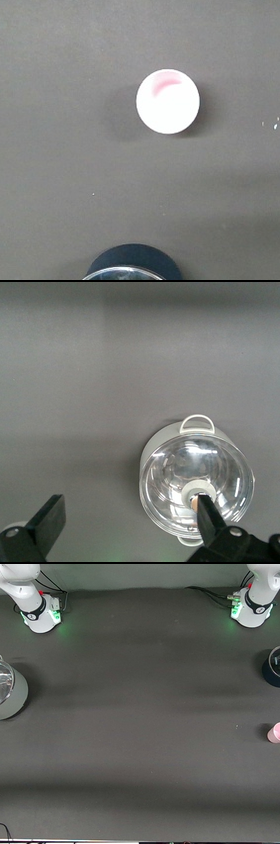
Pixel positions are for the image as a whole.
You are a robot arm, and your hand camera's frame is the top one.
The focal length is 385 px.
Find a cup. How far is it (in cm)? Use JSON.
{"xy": [166, 102], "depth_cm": 51.2}
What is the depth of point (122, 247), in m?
0.590
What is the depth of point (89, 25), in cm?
52.3
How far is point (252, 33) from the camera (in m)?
0.518
